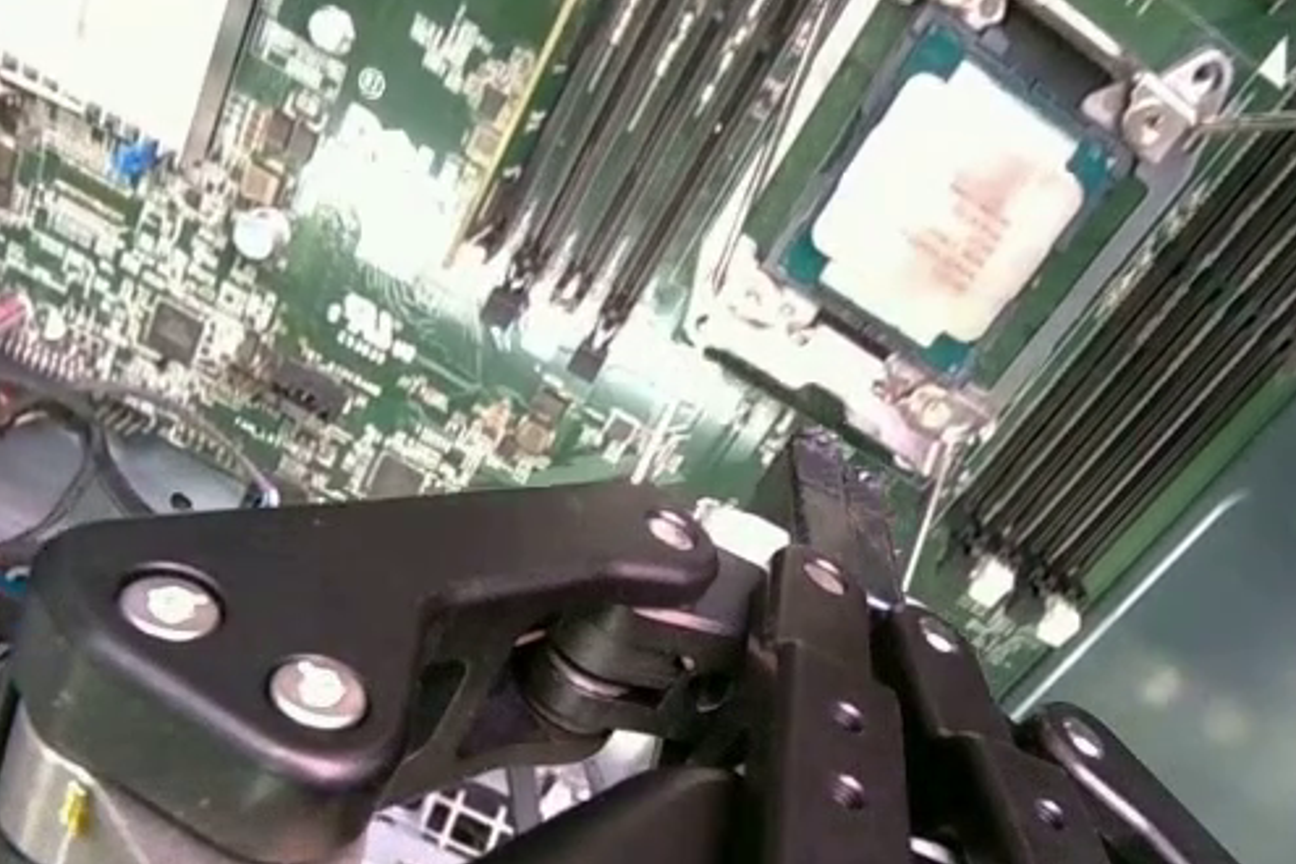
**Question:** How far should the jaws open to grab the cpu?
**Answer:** About 0.043 metres

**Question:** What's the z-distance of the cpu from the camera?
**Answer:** About 0.204 metres

